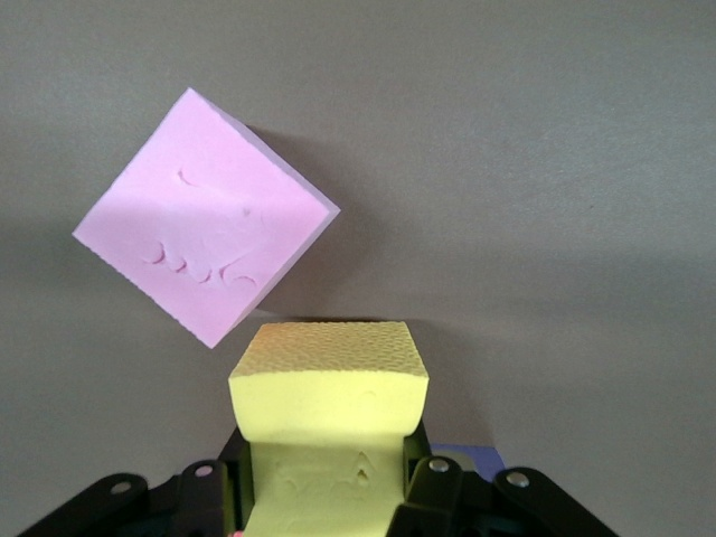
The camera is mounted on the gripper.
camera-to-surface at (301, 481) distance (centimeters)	13.4
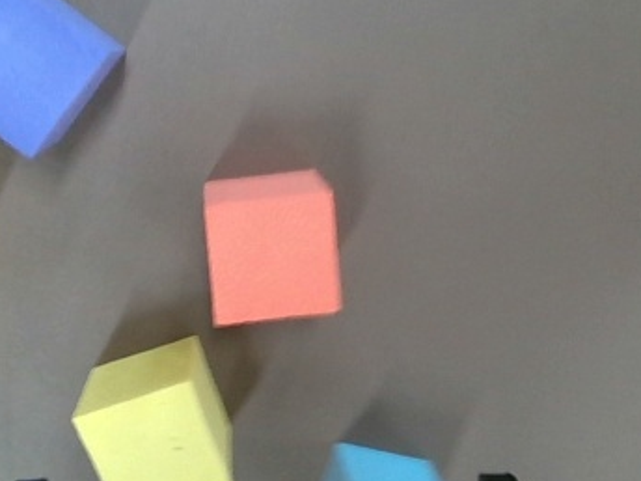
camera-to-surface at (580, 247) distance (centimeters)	42.7
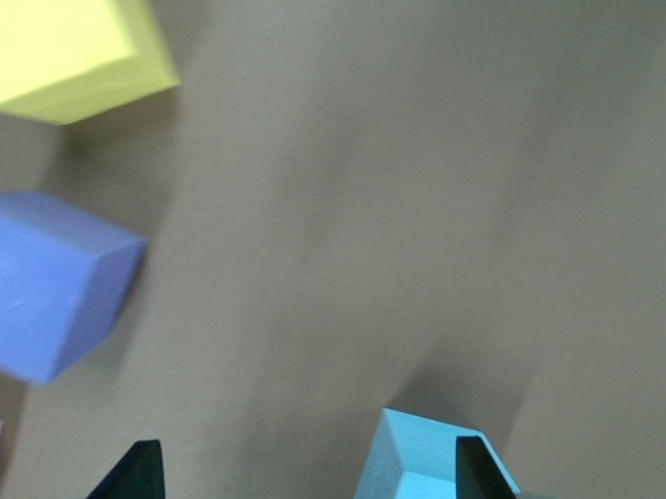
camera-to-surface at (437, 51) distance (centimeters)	24.7
